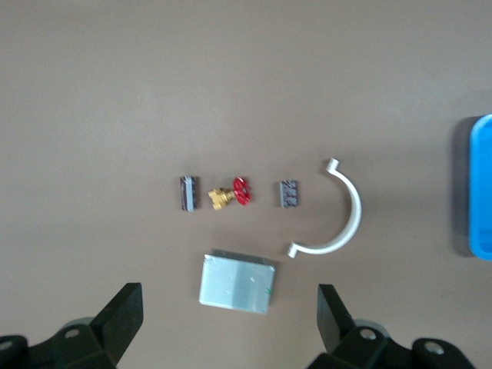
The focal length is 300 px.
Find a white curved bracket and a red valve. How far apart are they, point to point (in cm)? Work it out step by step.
White curved bracket: pixel (349, 231), depth ≈ 54.8 cm
Red valve: pixel (240, 184), depth ≈ 54.3 cm
Difference in the image plane ≈ 21.8 cm
Depth difference = 54.8 − 54.3 = 0.5 cm
Straight-line distance = √(difference in the image plane² + depth difference²) = √(21.8² + 0.5²) = 21.8 cm
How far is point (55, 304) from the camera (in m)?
0.618
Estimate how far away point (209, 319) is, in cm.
61.2
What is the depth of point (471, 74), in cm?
51.9
